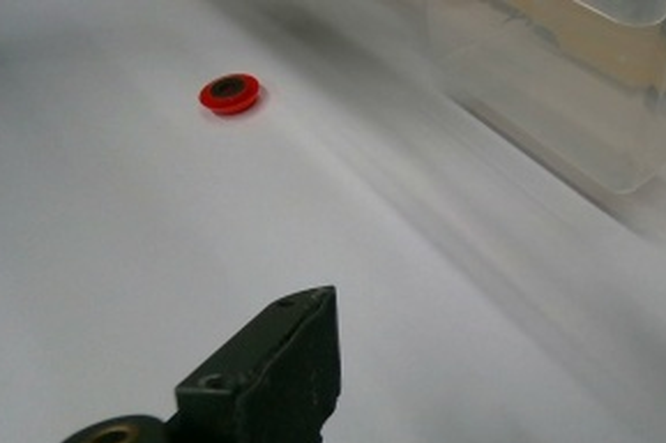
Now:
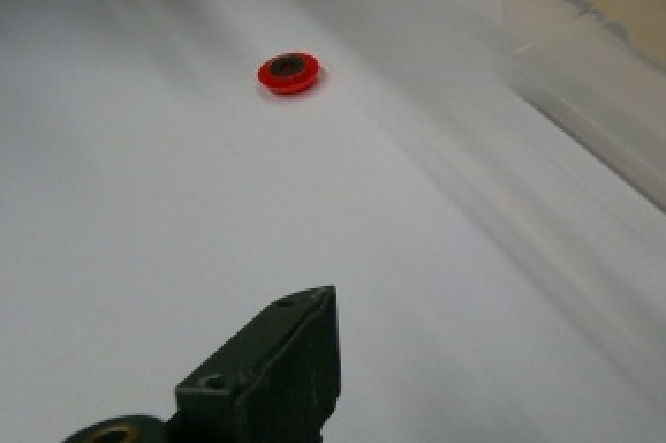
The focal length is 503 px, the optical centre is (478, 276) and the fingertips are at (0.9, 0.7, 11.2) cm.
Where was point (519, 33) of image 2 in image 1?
[450, 40]
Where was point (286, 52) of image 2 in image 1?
[227, 74]
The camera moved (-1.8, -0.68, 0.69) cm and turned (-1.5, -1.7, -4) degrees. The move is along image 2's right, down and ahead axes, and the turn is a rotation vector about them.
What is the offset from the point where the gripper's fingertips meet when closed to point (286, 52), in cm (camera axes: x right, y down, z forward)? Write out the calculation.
Same point in image 1: (227, 74)
Lens distortion: small
Without the rotation = (227, 74) rotated by (1.5, 1.7, 4) degrees = (258, 45)
Parallax in x = 258 - 286 = -28 px
Pixels from centre = 258 - 478 = -220 px
Depth = (focal length × move right - pixels from centre × move ahead) / parallax = (503 × (-1.8) - (-220) × 0.69) / (-28) = (-905.4 - (-151.8)) / (-28) = -753.6 / (-28) = 26.9 cm
Right of the camera ≈ -10.4 cm
Down from the camera ≈ -12.1 cm
Offset = (right, down, depth) - fingertips = (-10.4, -12.1, 26.9) - (0.9, 0.7, 11.2) = (-11.3, -12.8, 15.7) cm
Between the fingers? no
